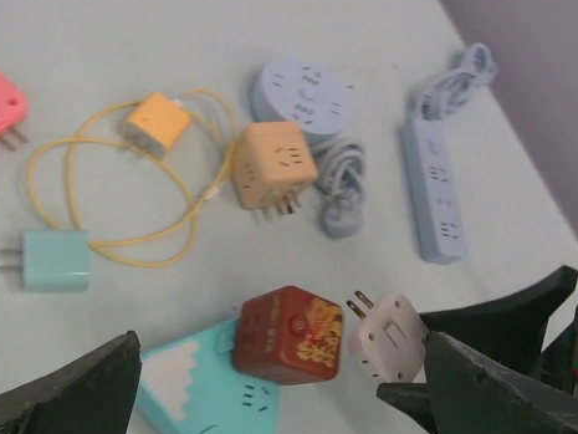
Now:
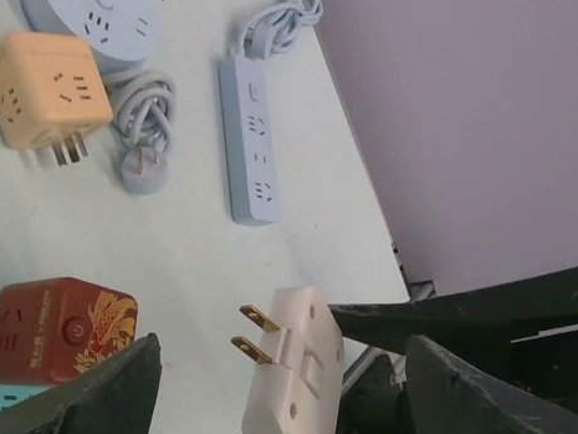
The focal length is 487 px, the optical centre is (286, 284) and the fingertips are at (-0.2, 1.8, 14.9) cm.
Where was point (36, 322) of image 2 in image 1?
[269, 319]
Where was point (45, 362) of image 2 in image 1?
[276, 347]
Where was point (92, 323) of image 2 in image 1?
[309, 322]
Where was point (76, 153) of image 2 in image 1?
[291, 208]
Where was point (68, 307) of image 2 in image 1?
[292, 307]
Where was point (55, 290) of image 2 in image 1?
[282, 295]
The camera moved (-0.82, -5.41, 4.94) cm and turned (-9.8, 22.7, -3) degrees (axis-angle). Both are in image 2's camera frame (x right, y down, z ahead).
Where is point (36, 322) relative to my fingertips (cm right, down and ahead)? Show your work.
In image 1: (269, 319)
Lens distortion: small
With the camera's turn undone = (269, 319) rotated by (9.8, -22.7, 3) degrees = (62, 227)
Shift in y = 227 - 322 = -95 px
Pixels from centre = 227 - 284 = -57 px
Depth = (focal length * move down - pixels from centre * move ahead) / shift = (487 * (-5.41) - (-57) * 4.94) / (-95) = (-2634.67 - (-281.58)) / (-95) = -2353.09 / (-95) = 24.8 cm
Right of the camera = (x - centre x) * depth / focal length = (36 - 286) * 24.8 / 487 = -12.7 cm
Down from the camera = (y - centre y) * depth / focal length = (322 - 284) * 24.8 / 487 = 1.9 cm
Offset = (right, down, depth) - fingertips = (-12.7, 1.9, 24.8) - (-0.2, 1.8, 14.9) = (-12.5, 0.1, 9.9) cm
Between the fingers? no
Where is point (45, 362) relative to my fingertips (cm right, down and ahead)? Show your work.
In image 1: (276, 347)
Lens distortion: small
With the camera's turn undone = (276, 347) rotated by (9.8, -22.7, 3) degrees = (69, 258)
Shift in y = 258 - 362 = -104 px
Pixels from centre = 258 - 284 = -26 px
Depth = (focal length * move down - pixels from centre * move ahead) / shift = (487 * (-5.41) - (-26) * 4.94) / (-104) = (-2634.67 - (-128.44)) / (-104) = -2506.23 / (-104) = 24.1 cm
Right of the camera = (x - centre x) * depth / focal length = (45 - 286) * 24.1 / 487 = -11.9 cm
Down from the camera = (y - centre y) * depth / focal length = (362 - 284) * 24.1 / 487 = 3.9 cm
Offset = (right, down, depth) - fingertips = (-11.9, 3.9, 24.1) - (-0.2, 1.8, 14.9) = (-11.7, 2.1, 9.2) cm
Between the fingers? no
